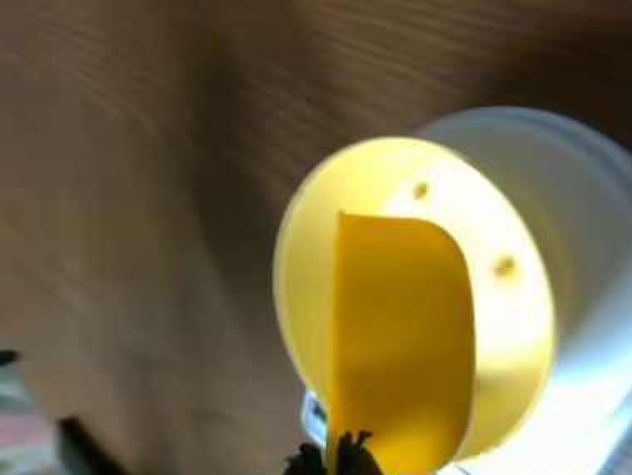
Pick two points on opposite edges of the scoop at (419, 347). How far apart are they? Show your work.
Actual size ≈ 3.1 cm
Opposite edges: (330, 343), (475, 351)
Apparent size = √((475 − 330)² + (351 − 343)²) = 145 px
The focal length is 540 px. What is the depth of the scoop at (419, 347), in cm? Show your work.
Depth = focal length × actual size / apparent size = 540 × 3.1 / 145 = 11.5 cm
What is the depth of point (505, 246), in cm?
16.6
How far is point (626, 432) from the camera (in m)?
0.209
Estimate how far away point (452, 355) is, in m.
0.111
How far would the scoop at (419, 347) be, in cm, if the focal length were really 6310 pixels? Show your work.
Depth = focal length × actual size / apparent size = 6310 × 3.1 / 145 = 134.9 cm
